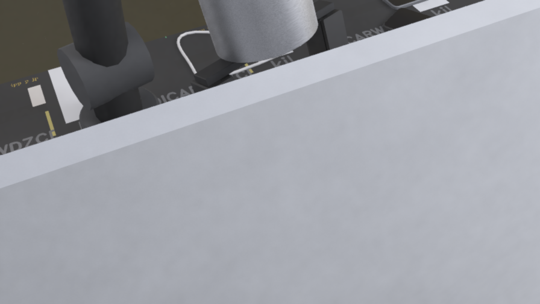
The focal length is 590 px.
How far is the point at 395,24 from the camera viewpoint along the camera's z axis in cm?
106.4

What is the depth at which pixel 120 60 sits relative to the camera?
0.79 meters

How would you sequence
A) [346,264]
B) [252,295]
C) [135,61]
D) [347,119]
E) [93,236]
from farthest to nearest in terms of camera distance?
[135,61]
[346,264]
[252,295]
[347,119]
[93,236]

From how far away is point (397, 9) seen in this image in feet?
3.64

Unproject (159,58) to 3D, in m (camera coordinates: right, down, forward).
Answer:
(-0.193, -0.163, 1.033)

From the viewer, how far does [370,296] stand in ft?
1.55

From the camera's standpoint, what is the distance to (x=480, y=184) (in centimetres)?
43.0

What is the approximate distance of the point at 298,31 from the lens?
391mm

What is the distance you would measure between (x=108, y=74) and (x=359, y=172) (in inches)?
20.65

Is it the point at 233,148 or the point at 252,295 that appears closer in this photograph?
the point at 233,148

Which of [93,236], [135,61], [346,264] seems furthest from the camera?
[135,61]

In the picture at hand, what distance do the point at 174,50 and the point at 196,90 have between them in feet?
2.17

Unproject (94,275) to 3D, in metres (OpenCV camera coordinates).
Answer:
(-0.091, 0.064, 0.309)

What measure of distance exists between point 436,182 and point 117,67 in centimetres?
52.1

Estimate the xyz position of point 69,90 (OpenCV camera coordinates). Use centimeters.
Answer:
(-33.2, -10.1, 97.9)

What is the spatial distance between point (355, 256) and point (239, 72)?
622mm

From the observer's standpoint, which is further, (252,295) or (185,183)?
(252,295)

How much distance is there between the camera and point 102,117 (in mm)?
859

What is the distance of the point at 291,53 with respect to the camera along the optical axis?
1.03 meters

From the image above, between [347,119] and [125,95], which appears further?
[125,95]

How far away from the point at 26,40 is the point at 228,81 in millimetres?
2243

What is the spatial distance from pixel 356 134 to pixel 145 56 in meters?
0.54

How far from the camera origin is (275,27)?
0.38 metres
